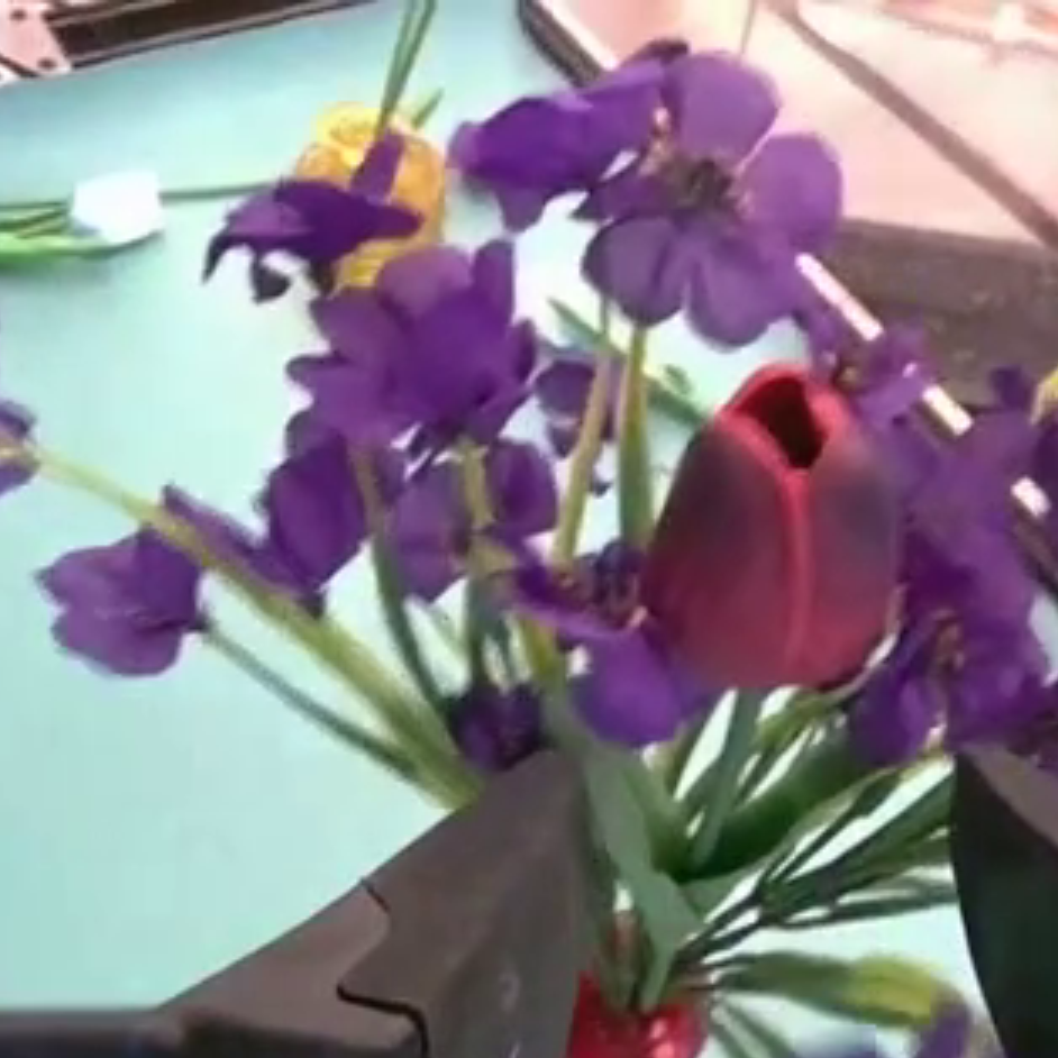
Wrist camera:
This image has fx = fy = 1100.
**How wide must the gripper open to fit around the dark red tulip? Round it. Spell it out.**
three centimetres

